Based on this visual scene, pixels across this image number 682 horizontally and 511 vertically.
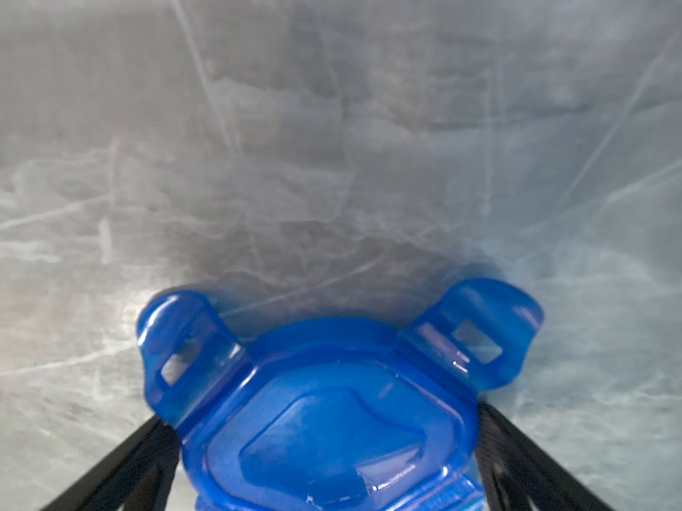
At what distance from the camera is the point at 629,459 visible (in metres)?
0.118

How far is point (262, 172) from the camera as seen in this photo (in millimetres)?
66

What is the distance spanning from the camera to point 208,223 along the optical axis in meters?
0.070

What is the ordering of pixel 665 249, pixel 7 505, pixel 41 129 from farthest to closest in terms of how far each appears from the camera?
pixel 7 505, pixel 665 249, pixel 41 129

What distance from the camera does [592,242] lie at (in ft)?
0.257

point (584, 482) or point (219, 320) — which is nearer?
point (219, 320)

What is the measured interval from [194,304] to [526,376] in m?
0.101

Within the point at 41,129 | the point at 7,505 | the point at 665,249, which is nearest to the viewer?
the point at 41,129

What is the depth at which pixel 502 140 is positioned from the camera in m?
0.066

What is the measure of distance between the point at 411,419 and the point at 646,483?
0.116m

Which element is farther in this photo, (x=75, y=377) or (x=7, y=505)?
(x=7, y=505)

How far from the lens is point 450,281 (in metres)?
0.080

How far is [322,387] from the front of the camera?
0.260ft

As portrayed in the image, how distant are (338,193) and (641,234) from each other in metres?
0.076

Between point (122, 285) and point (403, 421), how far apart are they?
85 mm

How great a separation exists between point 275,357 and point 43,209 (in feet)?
0.212

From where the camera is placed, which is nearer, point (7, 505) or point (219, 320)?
point (219, 320)

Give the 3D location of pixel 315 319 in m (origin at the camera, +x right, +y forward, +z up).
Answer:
(-0.007, 0.082, -0.016)

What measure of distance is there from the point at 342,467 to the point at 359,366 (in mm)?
37

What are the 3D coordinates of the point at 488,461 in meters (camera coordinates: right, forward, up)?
(0.043, 0.090, -0.056)

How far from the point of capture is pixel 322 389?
0.261 feet

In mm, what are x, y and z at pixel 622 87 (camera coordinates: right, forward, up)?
(58, 64, 32)

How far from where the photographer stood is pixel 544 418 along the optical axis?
10.6 cm
